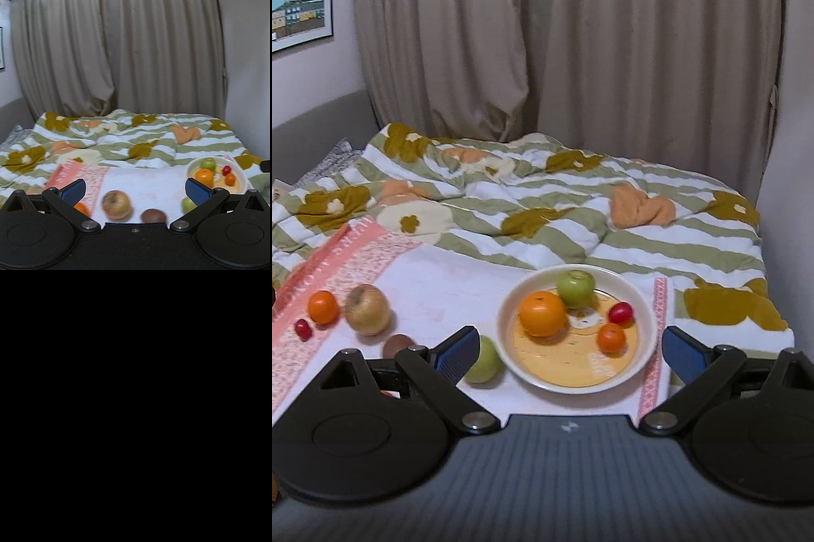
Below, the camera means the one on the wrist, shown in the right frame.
### Depth of the cherry tomato at x=621, y=312 from the viewer?
38.7 cm.

### Depth of the small tangerine at x=610, y=338 from the viewer?
35.5 cm.

### Depth of the cloth at x=439, y=287 from the viewer?
47.2 cm.

### Depth of the green apple at x=575, y=287 from the viewer?
39.6 cm.

### Depth of pixel x=505, y=38 from the viewer?
107.1 cm.

### Depth of the large yellow-brown apple at x=367, y=309 from the viewer?
37.1 cm.

### Depth of the cream plate at x=643, y=333 from the viewer?
37.3 cm.

